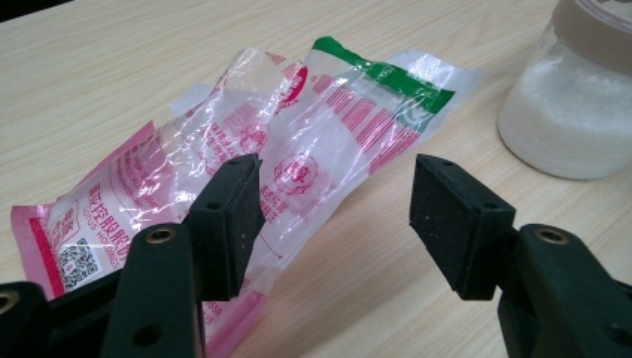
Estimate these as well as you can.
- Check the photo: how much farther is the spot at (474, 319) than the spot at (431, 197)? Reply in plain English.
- Just about 0.061 metres.
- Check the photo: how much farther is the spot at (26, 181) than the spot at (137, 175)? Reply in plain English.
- Just about 0.062 metres.
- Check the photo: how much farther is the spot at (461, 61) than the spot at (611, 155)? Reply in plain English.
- Just about 0.096 metres.
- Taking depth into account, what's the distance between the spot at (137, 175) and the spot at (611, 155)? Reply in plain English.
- Around 0.258 metres, point to point.
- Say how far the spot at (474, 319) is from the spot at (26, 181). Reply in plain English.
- Around 0.299 metres, point to point.
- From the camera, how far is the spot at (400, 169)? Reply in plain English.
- Estimated at 0.214 metres.
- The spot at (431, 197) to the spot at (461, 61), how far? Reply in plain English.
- About 0.227 metres apart.
